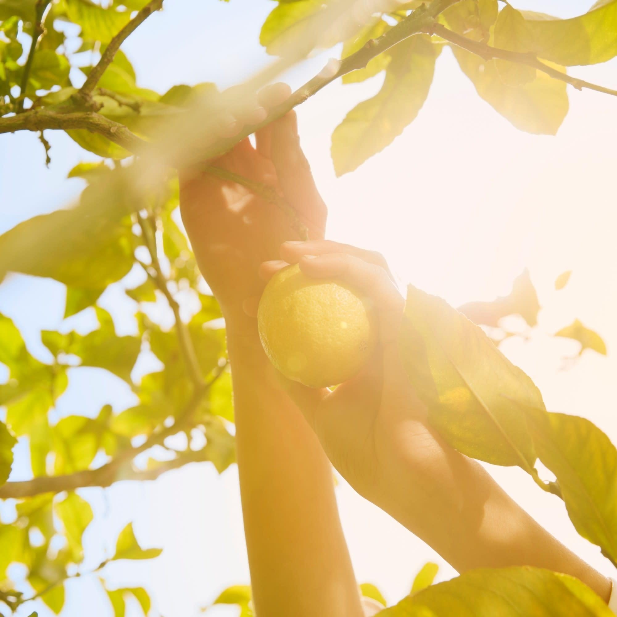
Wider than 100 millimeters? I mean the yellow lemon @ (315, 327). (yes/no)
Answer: No.
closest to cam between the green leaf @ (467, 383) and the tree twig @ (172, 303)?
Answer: The green leaf is closest.
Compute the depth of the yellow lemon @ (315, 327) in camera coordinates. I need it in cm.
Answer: The yellow lemon @ (315, 327) sits about 44.1 centimeters away.
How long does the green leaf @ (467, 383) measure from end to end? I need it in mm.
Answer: Looks like 96 millimeters.
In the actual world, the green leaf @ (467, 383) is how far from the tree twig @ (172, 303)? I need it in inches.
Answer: Approximately 13.2 inches.
